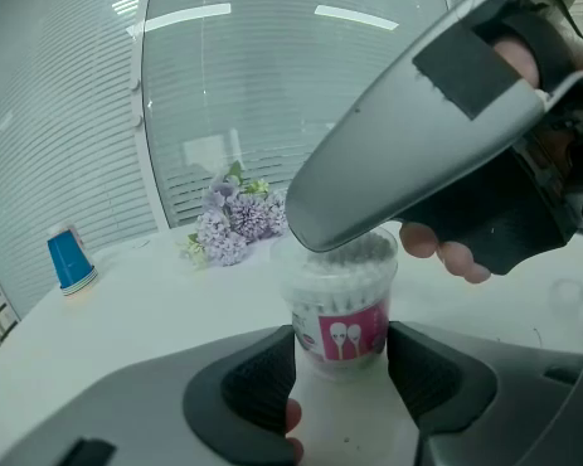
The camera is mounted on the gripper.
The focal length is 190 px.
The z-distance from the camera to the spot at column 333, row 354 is 59 millimetres.
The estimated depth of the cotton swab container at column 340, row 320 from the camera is 51 millimetres.
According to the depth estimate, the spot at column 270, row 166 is 500 millimetres from the camera.
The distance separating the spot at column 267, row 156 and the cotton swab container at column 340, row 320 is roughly 500 millimetres.
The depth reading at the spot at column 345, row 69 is 428 millimetres.
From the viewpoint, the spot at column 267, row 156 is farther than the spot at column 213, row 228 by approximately 257 millimetres.
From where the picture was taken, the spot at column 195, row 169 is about 470 millimetres away.
